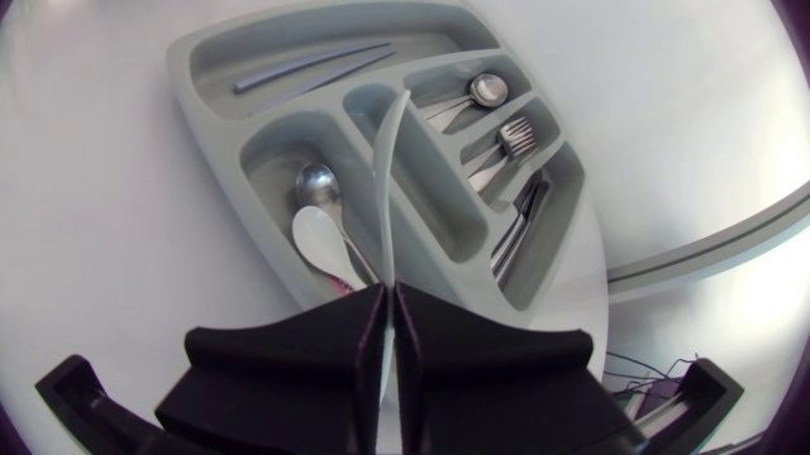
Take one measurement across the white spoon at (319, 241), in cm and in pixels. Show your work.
Real span ≈ 4.5 cm
Endpoints: (302, 208), (339, 280)
Span in pixels = √((339 - 302)² + (280 - 208)²) = 81 px
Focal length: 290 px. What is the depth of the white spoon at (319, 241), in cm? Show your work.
Distance from the camera = focal length × real span / span in pixels = 290 × 4.5 / 81 = 16.1 cm
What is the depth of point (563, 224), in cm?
24.8
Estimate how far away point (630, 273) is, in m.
0.389
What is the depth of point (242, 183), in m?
0.119
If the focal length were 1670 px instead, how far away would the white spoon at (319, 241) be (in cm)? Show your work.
Distance from the camera = focal length × real span / span in pixels = 1670 × 4.5 / 81 = 92.8 cm
